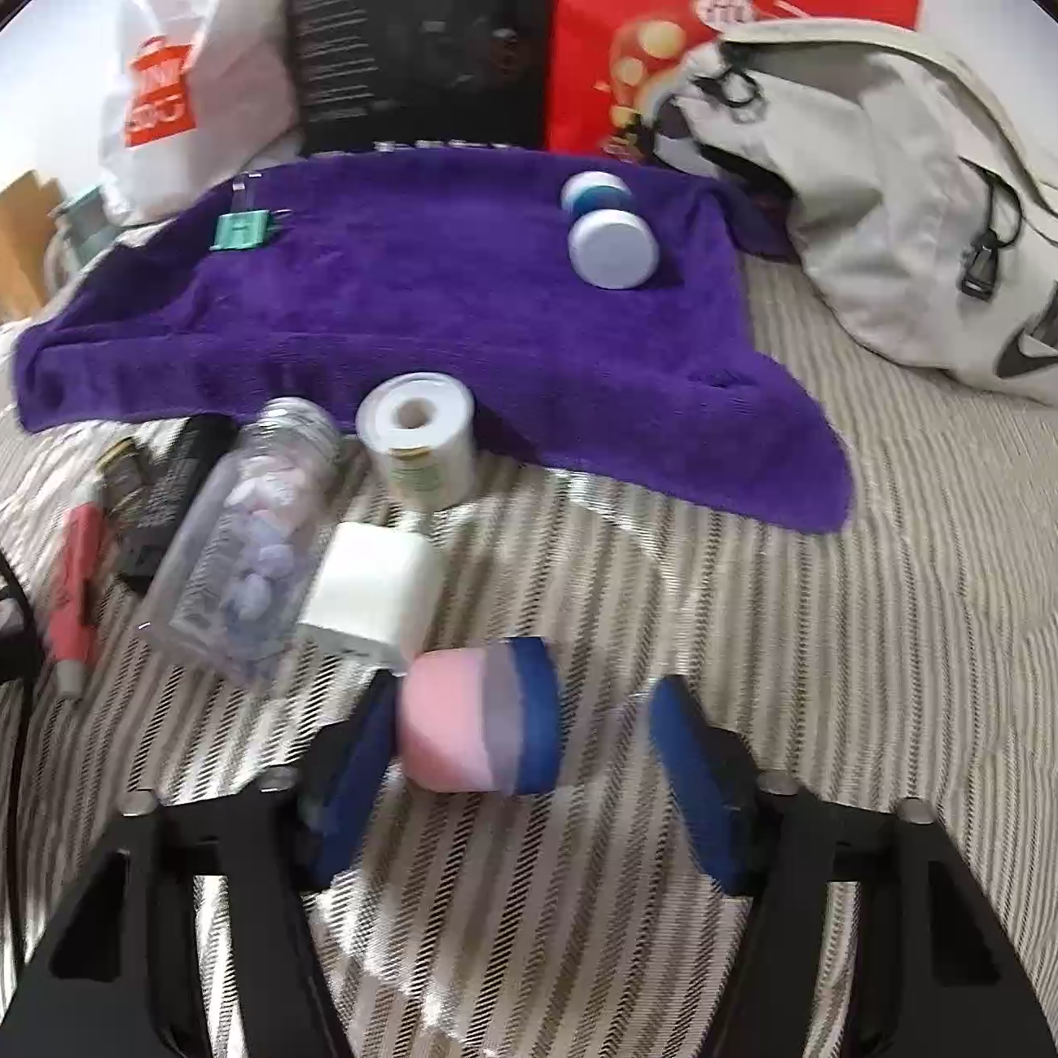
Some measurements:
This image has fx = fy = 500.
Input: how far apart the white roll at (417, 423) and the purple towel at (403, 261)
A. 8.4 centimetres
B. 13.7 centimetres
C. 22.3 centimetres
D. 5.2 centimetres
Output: B
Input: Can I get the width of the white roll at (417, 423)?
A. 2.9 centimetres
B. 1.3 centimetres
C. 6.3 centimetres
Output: A
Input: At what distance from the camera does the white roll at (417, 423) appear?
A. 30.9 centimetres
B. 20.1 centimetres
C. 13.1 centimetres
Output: C
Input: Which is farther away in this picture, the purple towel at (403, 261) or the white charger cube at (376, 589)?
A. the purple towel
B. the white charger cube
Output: A
